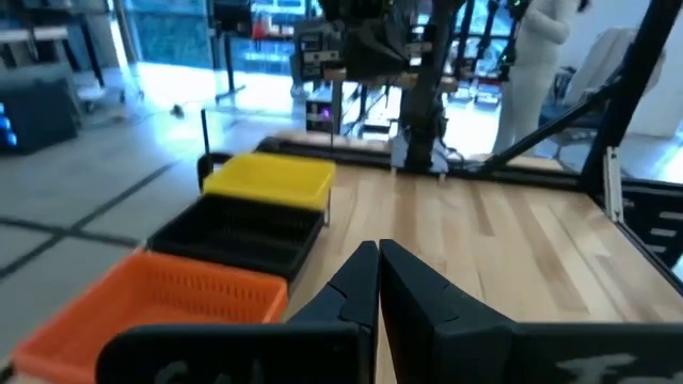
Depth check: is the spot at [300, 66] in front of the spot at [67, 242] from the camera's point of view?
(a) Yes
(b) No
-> a
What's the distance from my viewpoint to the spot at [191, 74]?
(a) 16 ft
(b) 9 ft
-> a
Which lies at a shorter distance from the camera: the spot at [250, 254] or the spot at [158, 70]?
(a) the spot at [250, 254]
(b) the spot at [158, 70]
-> a
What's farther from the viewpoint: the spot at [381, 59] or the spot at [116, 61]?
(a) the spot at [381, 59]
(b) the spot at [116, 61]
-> b
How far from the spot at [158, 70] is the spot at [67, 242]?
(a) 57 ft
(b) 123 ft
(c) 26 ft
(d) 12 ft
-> d
